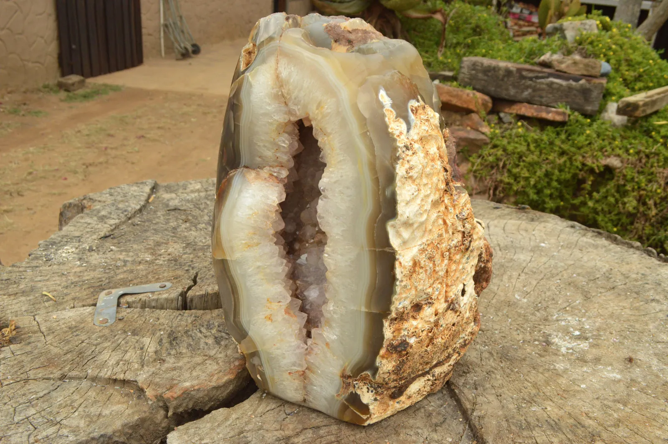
the depth at the weathered wood log @ x=531, y=83 in m? Digits only. 2.58
What's the depth of the point at x=437, y=301 in this frame in m? Digits only. 1.06
What distance is the point at x=3, y=308 from the camera at in m? Digits only. 1.28
What distance is the point at x=72, y=342 from the camera at in m? Digits only. 1.20
What's the spatial distance between the point at x=72, y=342 and the weathered wood log @ x=531, y=83 in m? Digits only. 1.75
What distance is the point at x=72, y=301 from the camera at in m? Digits only. 1.30
Next, the distance between the point at x=3, y=308 and the point at x=437, y=301. [m] Digits only. 0.64
